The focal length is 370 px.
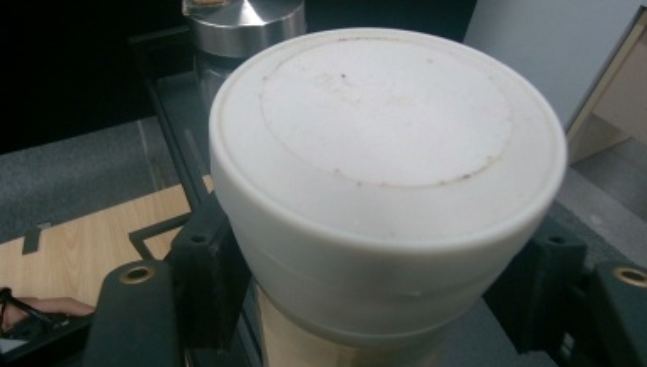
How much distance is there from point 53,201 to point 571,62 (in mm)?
2226

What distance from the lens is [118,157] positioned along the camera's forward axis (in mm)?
1553

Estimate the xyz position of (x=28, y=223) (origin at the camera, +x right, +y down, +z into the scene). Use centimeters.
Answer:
(-104.1, 14.1, 129.8)

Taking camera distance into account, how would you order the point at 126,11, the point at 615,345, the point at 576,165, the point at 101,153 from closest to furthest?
the point at 615,345 < the point at 126,11 < the point at 101,153 < the point at 576,165

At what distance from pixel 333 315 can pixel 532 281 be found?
0.136 feet

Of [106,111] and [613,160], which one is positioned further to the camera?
[613,160]

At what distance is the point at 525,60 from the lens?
1.739 m

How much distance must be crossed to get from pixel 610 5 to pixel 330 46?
190.9cm

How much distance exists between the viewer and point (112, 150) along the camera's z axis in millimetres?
1579

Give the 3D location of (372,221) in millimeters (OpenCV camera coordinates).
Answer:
(6, 5, 47)

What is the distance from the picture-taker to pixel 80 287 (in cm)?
49.3

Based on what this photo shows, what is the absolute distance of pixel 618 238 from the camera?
1.744 m

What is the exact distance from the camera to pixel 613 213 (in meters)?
1.853

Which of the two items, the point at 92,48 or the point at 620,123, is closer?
the point at 92,48

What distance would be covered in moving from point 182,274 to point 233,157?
3.0 cm

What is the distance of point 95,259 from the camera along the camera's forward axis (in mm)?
523

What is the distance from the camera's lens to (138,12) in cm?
122.5

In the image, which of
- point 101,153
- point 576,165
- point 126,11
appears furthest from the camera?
point 576,165

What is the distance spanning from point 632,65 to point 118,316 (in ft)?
7.014

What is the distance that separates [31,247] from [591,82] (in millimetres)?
2044

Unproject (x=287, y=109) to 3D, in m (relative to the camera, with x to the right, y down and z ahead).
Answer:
(-0.006, -0.012, 0.060)

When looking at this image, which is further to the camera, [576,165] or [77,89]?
[576,165]

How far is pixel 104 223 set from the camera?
56.8cm
